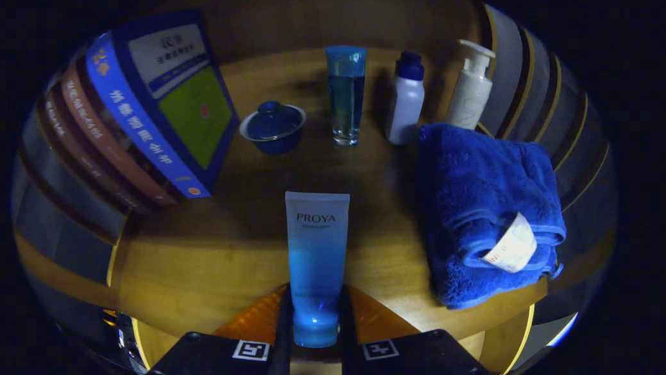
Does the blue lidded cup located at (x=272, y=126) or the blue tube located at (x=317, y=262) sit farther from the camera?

The blue lidded cup

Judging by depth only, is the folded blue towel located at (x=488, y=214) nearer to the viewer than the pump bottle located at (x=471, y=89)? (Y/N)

Y

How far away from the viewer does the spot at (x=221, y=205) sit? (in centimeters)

~20.6 centimeters

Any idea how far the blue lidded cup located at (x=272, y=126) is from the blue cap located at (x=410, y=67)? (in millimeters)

~160 millimeters

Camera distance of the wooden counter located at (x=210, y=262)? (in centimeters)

~16.5 centimeters

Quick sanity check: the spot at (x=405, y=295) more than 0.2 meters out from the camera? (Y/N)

N

